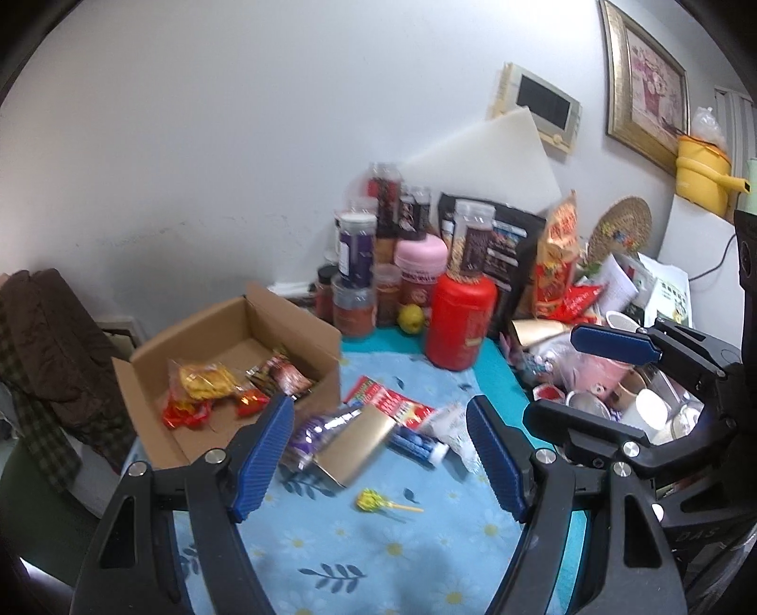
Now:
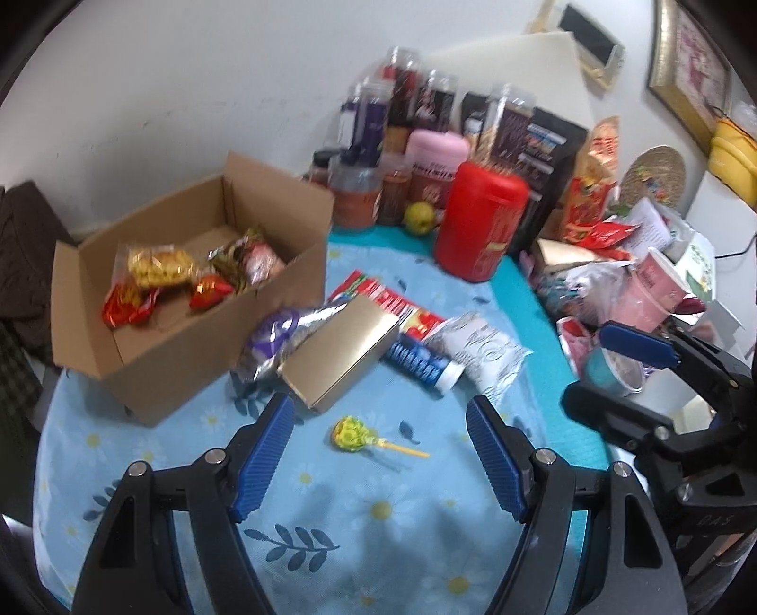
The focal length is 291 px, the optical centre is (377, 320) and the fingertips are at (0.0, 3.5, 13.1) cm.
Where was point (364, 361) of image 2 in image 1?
[375, 448]
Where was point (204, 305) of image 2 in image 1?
[249, 413]
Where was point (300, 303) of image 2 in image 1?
[323, 411]
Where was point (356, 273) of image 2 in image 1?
[363, 378]
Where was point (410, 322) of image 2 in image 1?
[408, 415]
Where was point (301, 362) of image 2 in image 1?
[330, 453]
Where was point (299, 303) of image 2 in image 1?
[323, 411]
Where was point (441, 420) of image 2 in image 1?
[434, 485]
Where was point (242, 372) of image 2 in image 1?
[289, 464]
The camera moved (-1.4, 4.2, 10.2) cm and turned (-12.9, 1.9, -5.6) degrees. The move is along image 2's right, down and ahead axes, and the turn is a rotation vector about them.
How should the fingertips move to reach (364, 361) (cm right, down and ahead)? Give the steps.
Match in image 1: (375, 448)
Lens distortion: too large to triangulate
Estimated depth ≈ 23.0 cm
Right of the camera = (x - centre x) · depth / focal length = (364 - 377) · 23.0 / 291 = -1.0 cm
Down from the camera = (y - centre y) · depth / focal length = (361 - 320) · 23.0 / 291 = 3.2 cm
Offset = (right, down, depth) - fingertips = (-1.0, 3.2, 23.0) - (0.0, 3.5, 13.1) = (-1.0, -0.3, 9.9) cm
Between the fingers? no
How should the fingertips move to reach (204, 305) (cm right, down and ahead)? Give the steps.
Match in image 1: (249, 413)
Lens distortion: too large to triangulate
Estimated depth ≈ 26.3 cm
Right of the camera ≈ -18.0 cm
Down from the camera ≈ -1.5 cm
Offset = (right, down, depth) - fingertips = (-18.0, -1.5, 26.3) - (0.0, 3.5, 13.1) = (-18.0, -5.0, 13.2) cm
Between the fingers? no
